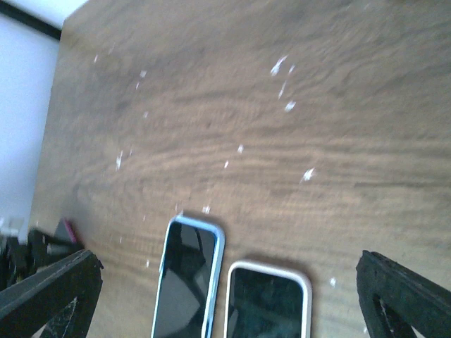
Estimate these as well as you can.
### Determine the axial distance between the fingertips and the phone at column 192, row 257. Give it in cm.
14.4 centimeters

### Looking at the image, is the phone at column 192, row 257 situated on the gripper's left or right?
left

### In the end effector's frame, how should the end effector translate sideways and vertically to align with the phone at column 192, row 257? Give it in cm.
3.6 centimeters to the left; 13.0 centimeters down

